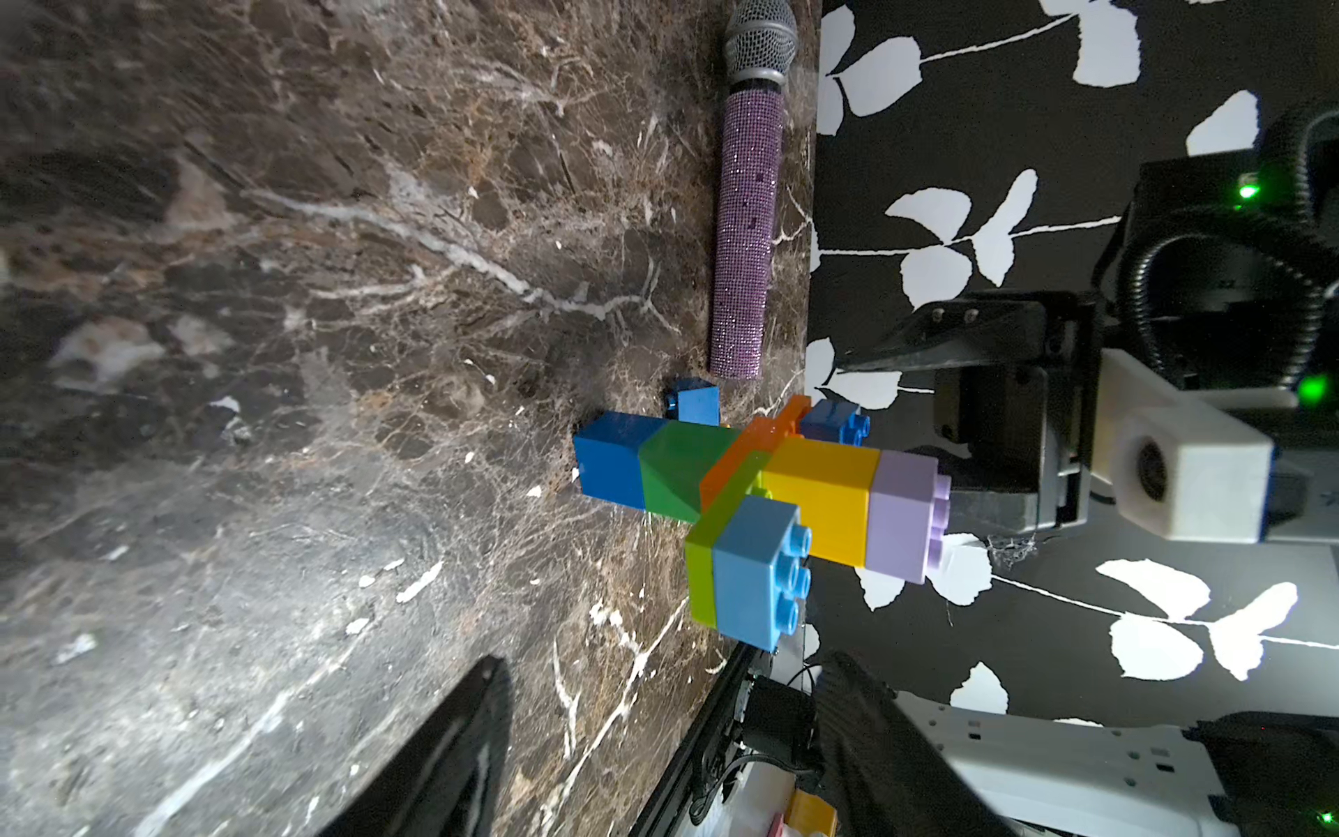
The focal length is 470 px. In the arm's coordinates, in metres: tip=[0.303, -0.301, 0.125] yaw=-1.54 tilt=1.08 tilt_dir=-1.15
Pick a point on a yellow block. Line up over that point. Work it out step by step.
Yellow block: pixel (816, 475)
Spot straight below the gripper: (360, 554)
Gap right in the picture ≈ 0.107 m
Gap up in the picture ≈ 0.015 m
Picture right, in the arm's axes = (cos(yaw), sin(yaw)) = (cos(-1.54), sin(-1.54)) = (0.031, -1.000)
Picture up, in the arm's axes = (-sin(yaw), cos(yaw)) = (1.000, 0.031)
Move = gap right * picture right + gap up * picture up = 0.107 * (0.031, -1.000) + 0.015 * (1.000, 0.031) = (0.018, -0.107) m
Target = tip + move = (0.303, -0.301) + (0.018, -0.107) = (0.321, -0.408) m
Distance to move = sqrt(0.018^2 + (-0.107)^2) = 0.109 m
Lined up to begin with (within 0.02 m)? 0.109 >= 0.02, so no
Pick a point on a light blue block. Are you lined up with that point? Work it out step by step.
Light blue block: pixel (760, 550)
Spot straight below the gripper: (360, 554)
Gap right in the picture ≈ 0.059 m
Gap up in the picture ≈ 0.002 m
Picture right, in the arm's axes = (cos(yaw), sin(yaw)) = (cos(-1.54), sin(-1.54)) = (0.031, -1.000)
Picture up, in the arm's axes = (-sin(yaw), cos(yaw)) = (1.000, 0.031)
Move = gap right * picture right + gap up * picture up = 0.059 * (0.031, -1.000) + 0.002 * (1.000, 0.031) = (0.004, -0.059) m
Target = tip + move = (0.303, -0.301) + (0.004, -0.059) = (0.307, -0.360) m
Distance to move = sqrt(0.004^2 + (-0.059)^2) = 0.059 m
Lined up (within 0.02 m)? 0.059 >= 0.02, so no
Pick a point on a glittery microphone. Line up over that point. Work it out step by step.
Glittery microphone: pixel (760, 36)
Spot straight below the gripper: (360, 554)
Gap right in the picture ≈ 0.243 m
Gap up in the picture ≈ 0.245 m
Picture right, in the arm's axes = (cos(yaw), sin(yaw)) = (cos(-1.54), sin(-1.54)) = (0.031, -1.000)
Picture up, in the arm's axes = (-sin(yaw), cos(yaw)) = (1.000, 0.031)
Move = gap right * picture right + gap up * picture up = 0.243 * (0.031, -1.000) + 0.245 * (1.000, 0.031) = (0.253, -0.235) m
Target = tip + move = (0.303, -0.301) + (0.253, -0.235) = (0.556, -0.536) m
Distance to move = sqrt(0.253^2 + (-0.235)^2) = 0.345 m
Lined up to begin with (within 0.02 m)? 0.345 >= 0.02, so no
